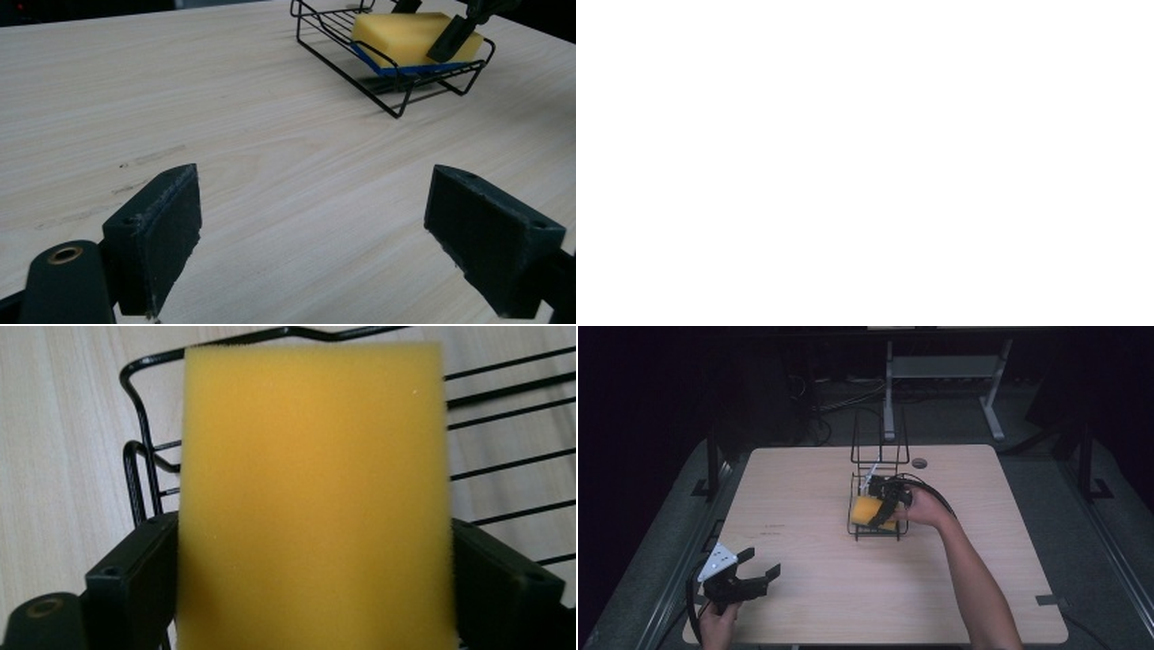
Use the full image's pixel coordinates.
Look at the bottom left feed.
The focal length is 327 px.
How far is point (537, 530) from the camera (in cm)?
14.6
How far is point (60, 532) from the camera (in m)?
0.16
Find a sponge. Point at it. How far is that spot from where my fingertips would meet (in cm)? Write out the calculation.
Where the fingertips would meet: pixel (296, 524), depth ≈ 11.2 cm
Sponge: pixel (314, 512), depth ≈ 7.4 cm
Ahead = object depth - fingertip depth = 7.4 - 11.2 = -3.8 cm
Right of the fingertips ≈ 0.1 cm
Down from the fingertips ≈ -0.5 cm
Distance = √(ahead² + right² + down²) = √((-3.8)² + 0.1² + (-0.5)²) = 3.8 cm
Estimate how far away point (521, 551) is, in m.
0.15
